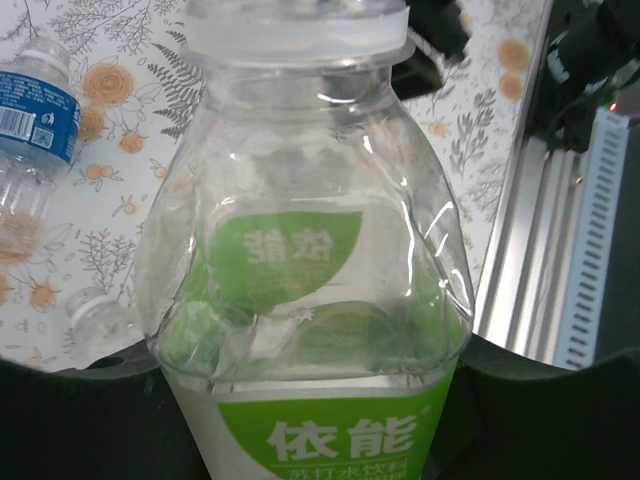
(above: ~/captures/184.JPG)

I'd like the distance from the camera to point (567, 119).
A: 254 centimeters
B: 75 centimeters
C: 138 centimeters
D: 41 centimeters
D: 41 centimeters
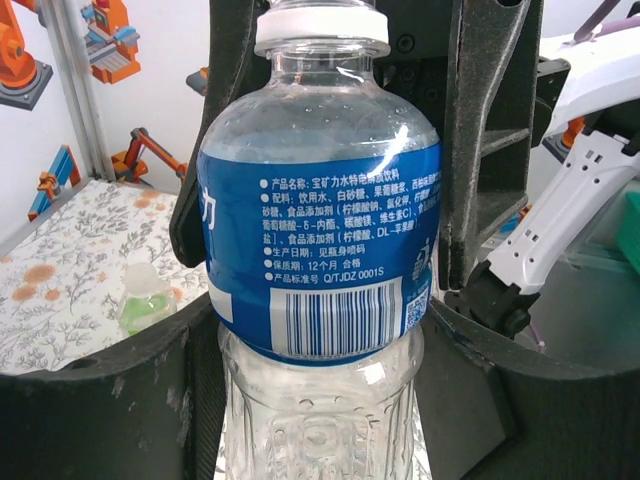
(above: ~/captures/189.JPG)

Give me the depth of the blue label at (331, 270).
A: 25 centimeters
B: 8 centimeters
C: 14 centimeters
B: 8 centimeters
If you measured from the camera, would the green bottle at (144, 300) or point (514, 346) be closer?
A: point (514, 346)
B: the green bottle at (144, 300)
A: point (514, 346)
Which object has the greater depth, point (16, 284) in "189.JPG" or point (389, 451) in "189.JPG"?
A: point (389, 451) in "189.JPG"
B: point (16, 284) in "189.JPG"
B: point (16, 284) in "189.JPG"
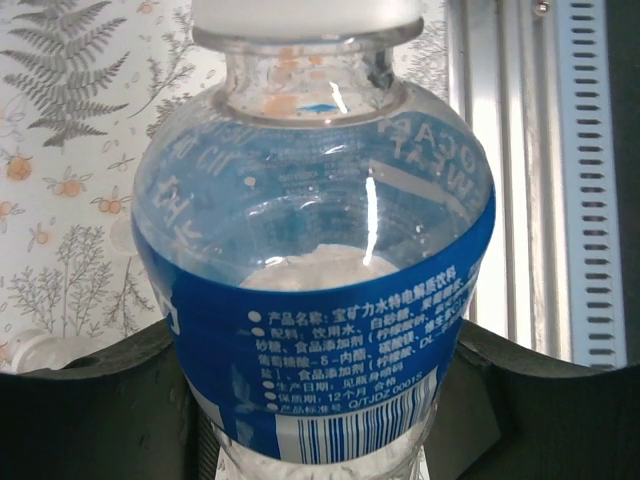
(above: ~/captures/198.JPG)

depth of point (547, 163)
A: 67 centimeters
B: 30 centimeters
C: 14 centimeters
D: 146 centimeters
B: 30 centimeters
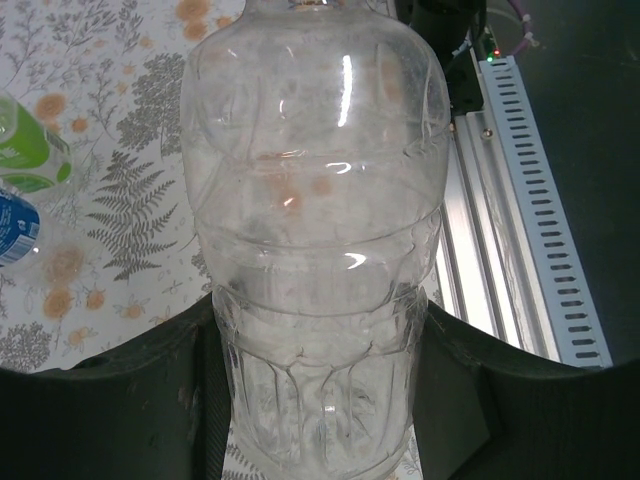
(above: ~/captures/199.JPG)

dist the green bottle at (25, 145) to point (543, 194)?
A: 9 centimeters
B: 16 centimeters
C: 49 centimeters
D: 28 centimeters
C: 49 centimeters
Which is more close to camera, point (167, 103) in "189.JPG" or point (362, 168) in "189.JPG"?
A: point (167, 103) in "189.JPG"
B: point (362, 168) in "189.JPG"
B: point (362, 168) in "189.JPG"
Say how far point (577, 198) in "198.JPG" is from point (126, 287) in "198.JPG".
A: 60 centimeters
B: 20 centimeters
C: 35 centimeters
C: 35 centimeters
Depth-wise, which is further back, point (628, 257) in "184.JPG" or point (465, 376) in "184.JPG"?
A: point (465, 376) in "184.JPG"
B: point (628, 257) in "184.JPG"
B: point (628, 257) in "184.JPG"
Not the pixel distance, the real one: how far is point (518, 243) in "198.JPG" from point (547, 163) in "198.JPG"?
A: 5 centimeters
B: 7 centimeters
B: 7 centimeters
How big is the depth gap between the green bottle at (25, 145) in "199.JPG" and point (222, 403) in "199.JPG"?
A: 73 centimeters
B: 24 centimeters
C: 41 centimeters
B: 24 centimeters
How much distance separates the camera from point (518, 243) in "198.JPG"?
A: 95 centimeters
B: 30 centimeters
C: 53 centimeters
B: 30 centimeters
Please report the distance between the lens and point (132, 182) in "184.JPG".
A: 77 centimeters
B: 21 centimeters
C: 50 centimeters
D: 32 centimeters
D: 32 centimeters
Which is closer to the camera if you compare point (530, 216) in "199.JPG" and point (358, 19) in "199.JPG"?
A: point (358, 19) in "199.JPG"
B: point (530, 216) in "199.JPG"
A: point (358, 19) in "199.JPG"
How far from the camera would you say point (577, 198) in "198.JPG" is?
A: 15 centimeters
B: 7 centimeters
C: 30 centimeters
C: 30 centimeters
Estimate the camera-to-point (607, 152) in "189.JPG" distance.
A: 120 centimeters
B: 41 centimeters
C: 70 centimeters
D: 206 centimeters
B: 41 centimeters
